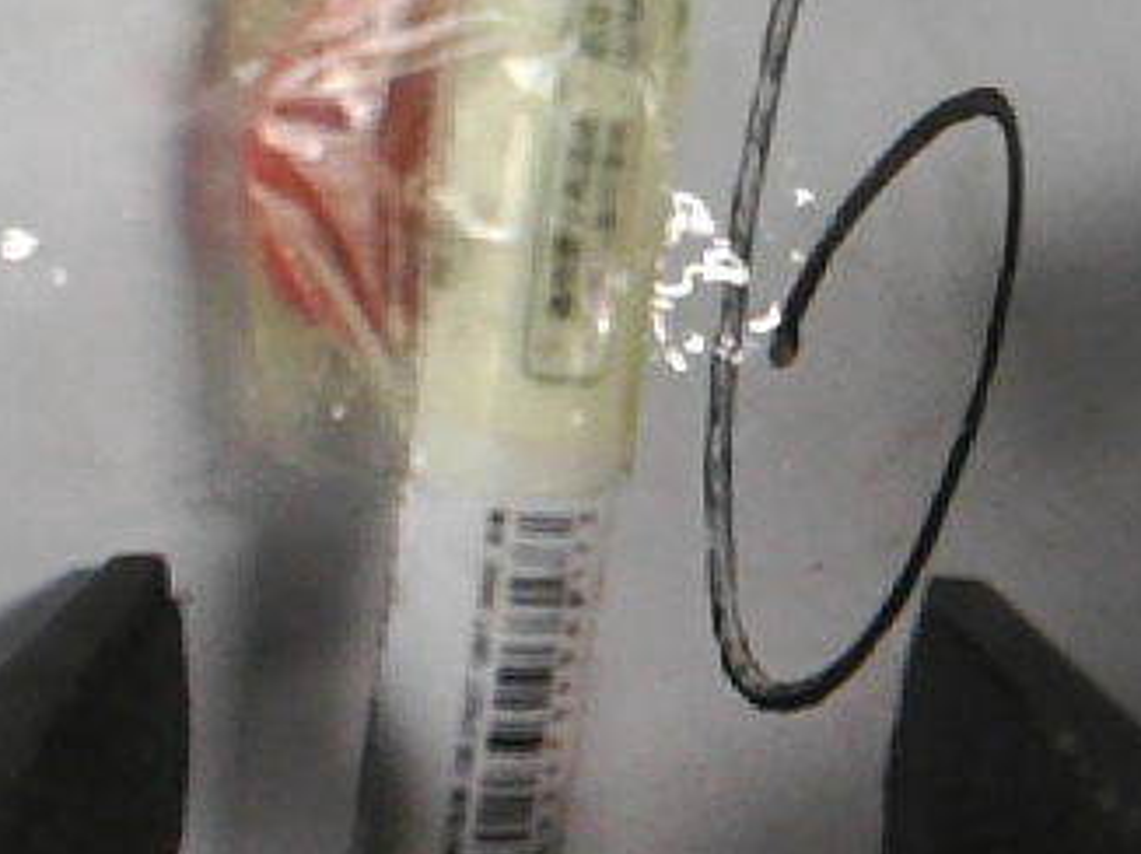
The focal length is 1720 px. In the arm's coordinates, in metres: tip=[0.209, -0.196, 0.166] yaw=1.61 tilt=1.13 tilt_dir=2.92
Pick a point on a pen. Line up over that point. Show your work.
Pen: pixel (561, 313)
Going straight down, the gripper lands at: (538, 693)
Gap right in the picture ≈ -0.008 m
Gap up in the picture ≈ 0.018 m
Picture right, in the arm's axes = (cos(yaw), sin(yaw)) = (cos(1.61), sin(1.61)) = (-0.039, 0.999)
Picture up, in the arm's axes = (-sin(yaw), cos(yaw)) = (-0.999, -0.039)
Move = gap right * picture right + gap up * picture up = -0.008 * (-0.039, 0.999) + 0.018 * (-0.999, -0.039) = (-0.018, -0.009) m
Target = tip + move = (0.209, -0.196) + (-0.018, -0.009) = (0.191, -0.205) m
Length of the move = sqrt((-0.018)^2 + (-0.009)^2) = 0.02012 m
Already lined up (within 0.02 m)? 0.02012 >= 0.02, so no
